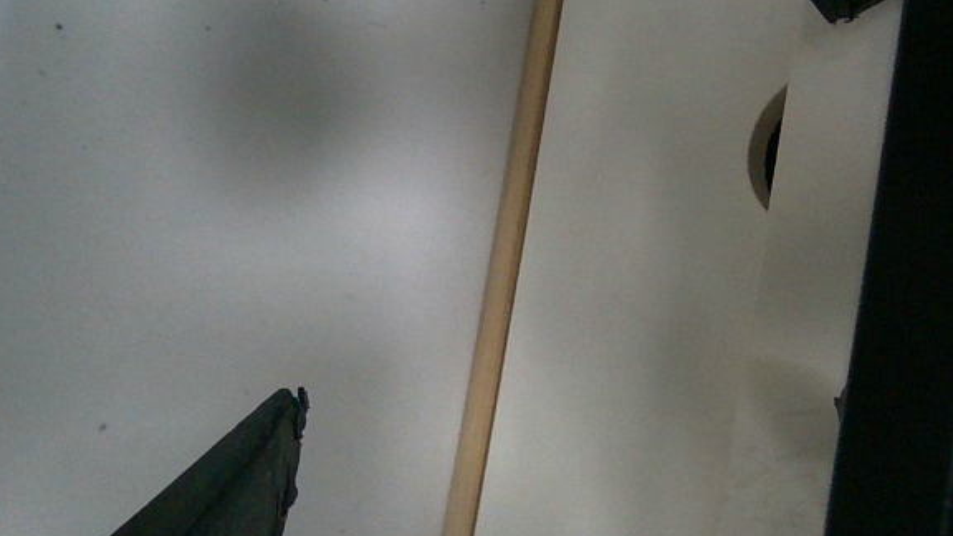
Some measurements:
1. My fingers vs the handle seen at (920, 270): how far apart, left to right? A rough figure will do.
Right by 3 centimetres
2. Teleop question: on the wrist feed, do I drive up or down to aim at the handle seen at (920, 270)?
Up
